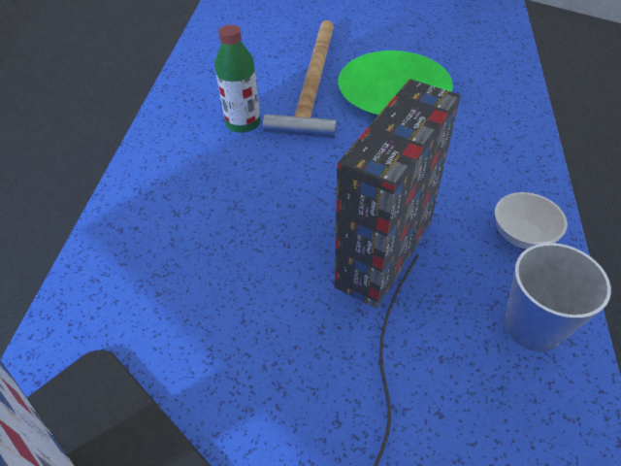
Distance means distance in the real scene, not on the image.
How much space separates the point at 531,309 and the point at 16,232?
5.505ft

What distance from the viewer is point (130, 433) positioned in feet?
1.68

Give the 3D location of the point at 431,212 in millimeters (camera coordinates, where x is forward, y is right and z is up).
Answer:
(657, 151, 26)

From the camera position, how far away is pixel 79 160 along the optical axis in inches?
75.91

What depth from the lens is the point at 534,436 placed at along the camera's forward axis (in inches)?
20.13

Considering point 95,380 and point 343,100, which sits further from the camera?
point 343,100

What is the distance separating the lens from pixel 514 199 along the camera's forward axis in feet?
2.23

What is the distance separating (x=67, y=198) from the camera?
71.04 inches

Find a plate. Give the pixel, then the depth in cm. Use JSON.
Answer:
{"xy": [386, 77], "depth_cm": 89.8}

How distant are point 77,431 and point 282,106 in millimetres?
560

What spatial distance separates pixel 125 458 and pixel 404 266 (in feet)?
1.21

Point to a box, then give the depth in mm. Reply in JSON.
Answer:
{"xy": [390, 188], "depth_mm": 458}

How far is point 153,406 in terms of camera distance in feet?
1.74

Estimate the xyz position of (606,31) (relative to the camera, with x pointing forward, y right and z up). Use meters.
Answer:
(2.417, 1.365, 0.927)

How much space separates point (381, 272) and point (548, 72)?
204.3cm

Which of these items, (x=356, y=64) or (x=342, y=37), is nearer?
(x=356, y=64)

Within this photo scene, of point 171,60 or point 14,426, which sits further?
point 171,60

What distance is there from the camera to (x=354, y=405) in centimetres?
53.5

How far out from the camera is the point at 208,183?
74.8 centimetres
